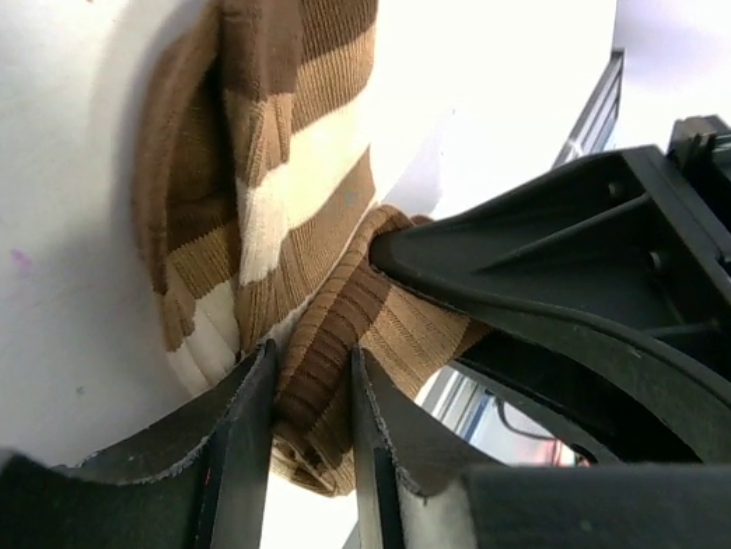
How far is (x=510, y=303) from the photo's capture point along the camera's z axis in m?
0.143

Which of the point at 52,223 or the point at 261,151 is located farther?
the point at 261,151

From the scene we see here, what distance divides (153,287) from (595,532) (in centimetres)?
10.2

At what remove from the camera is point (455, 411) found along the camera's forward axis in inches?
12.62

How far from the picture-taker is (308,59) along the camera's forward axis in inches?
5.10

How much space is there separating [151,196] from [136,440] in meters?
0.047

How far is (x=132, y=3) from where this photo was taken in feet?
0.326

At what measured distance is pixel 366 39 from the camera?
0.462ft

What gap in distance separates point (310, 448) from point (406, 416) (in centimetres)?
5.0

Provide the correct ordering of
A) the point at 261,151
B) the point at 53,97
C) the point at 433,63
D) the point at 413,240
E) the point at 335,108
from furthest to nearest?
1. the point at 433,63
2. the point at 413,240
3. the point at 335,108
4. the point at 261,151
5. the point at 53,97

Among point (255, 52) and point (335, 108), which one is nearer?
point (255, 52)

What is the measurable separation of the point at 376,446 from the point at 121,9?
8.9cm

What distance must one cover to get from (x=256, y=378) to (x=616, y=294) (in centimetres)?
9.1

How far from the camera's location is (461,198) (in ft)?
0.871

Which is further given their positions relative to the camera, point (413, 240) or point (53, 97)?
point (413, 240)

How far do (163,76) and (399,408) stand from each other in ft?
0.254

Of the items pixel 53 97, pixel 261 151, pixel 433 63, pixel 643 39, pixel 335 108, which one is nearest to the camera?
pixel 53 97

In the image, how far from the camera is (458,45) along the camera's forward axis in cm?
22.8

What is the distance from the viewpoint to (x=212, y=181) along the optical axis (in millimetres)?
119

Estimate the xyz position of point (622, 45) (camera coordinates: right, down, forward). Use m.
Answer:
(0.252, -0.225, 0.557)

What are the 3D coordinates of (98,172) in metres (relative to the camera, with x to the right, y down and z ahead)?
(-0.050, -0.019, 0.100)

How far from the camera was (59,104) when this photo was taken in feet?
0.299

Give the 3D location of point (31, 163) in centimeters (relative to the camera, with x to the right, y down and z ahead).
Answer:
(-5.6, -1.9, 8.9)
